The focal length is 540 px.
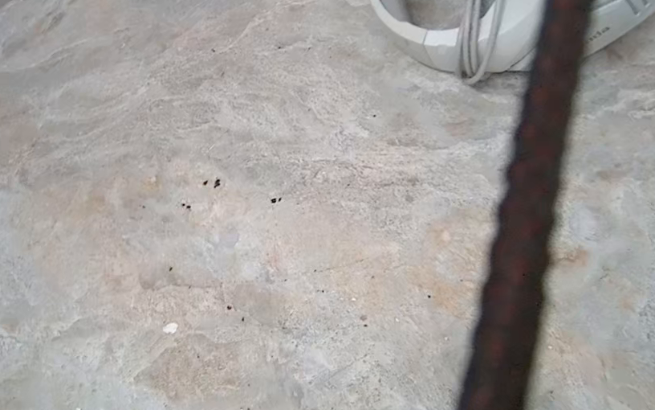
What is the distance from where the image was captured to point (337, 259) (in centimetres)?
33.4

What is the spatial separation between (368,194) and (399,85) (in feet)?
0.31

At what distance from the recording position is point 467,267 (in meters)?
0.32

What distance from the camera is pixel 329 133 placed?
1.279 ft

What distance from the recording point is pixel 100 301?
342 millimetres

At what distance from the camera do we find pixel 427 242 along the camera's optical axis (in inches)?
13.05

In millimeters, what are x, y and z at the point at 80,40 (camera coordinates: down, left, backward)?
(-142, 232, -496)

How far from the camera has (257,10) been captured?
0.48 metres

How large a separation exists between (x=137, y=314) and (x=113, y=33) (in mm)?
277

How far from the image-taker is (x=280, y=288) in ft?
1.08

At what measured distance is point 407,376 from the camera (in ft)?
0.95

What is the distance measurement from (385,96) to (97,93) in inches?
9.58

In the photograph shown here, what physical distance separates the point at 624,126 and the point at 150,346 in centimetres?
32.5

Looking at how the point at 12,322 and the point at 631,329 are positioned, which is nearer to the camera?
the point at 631,329

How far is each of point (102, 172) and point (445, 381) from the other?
0.28 metres

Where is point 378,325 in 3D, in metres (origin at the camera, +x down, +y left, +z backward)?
(0.065, -0.028, -0.308)

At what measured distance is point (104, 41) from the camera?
1.602 ft

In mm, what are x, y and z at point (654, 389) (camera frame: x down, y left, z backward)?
(85, -159, -271)

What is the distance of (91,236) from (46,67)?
0.20m
